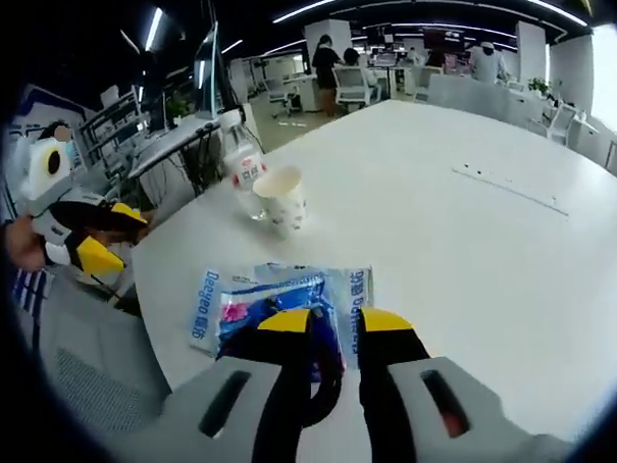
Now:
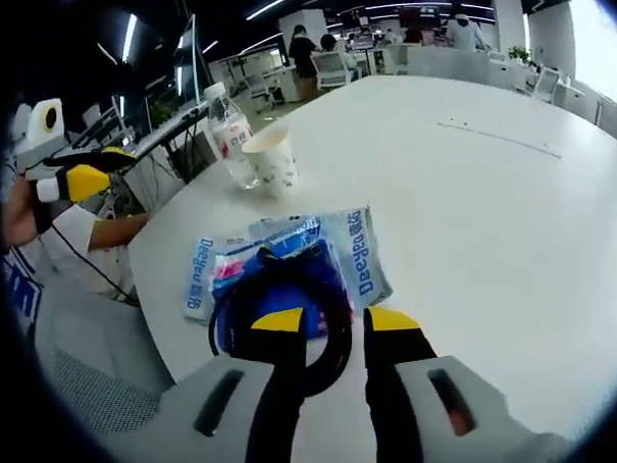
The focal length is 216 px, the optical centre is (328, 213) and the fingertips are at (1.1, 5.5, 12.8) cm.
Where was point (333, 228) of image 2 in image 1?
[337, 287]
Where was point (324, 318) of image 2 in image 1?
[318, 369]
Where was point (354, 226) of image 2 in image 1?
[356, 287]
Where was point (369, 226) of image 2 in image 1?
[370, 289]
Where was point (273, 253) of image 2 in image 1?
[278, 305]
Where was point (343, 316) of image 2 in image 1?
[336, 372]
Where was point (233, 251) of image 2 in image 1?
[238, 291]
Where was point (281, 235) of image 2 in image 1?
[287, 284]
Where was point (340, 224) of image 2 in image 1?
[343, 283]
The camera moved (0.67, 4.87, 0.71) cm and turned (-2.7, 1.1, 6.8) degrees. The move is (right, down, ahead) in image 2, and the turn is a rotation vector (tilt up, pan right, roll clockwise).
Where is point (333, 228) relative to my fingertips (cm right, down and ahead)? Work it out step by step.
In image 1: (337, 287)
Lens distortion: small
With the camera's turn undone = (337, 287) rotated by (2.7, -1.1, -6.8) degrees = (341, 274)
Parallax in y = 274 - 228 = 46 px
Pixels from centre = 274 - 213 = 61 px
Depth = (focal length × move down - pixels from centre × move ahead) / parallax = (216 × 4.87 - 61 × 0.71) / 46 = (1051.92 - 43.31) / 46 = 1008.61 / 46 = 21.9 cm
Right of the camera = (x - centre x) × depth / focal length = (333 - 328) × 21.9 / 216 = 0.5 cm
Down from the camera = (y - centre y) × depth / focal length = (228 - 213) × 21.9 / 216 = 1.5 cm
Offset = (right, down, depth) - fingertips = (0.5, 1.5, 21.9) - (1.1, 5.5, 12.8) = (-0.6, -4.0, 9.1) cm
Would the fingertips close on that exact spot? no
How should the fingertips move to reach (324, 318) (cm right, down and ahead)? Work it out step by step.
In image 1: (318, 369)
Lens distortion: too large to triangulate
Depth by eye ≈ 14.8 cm
Right of the camera ≈ -0.3 cm
Down from the camera ≈ 7.9 cm
Offset = (right, down, depth) - fingertips = (-0.3, 7.9, 14.8) - (1.1, 5.5, 12.8) = (-1.4, 2.4, 2.0) cm
Would the fingertips close on that exact spot? no
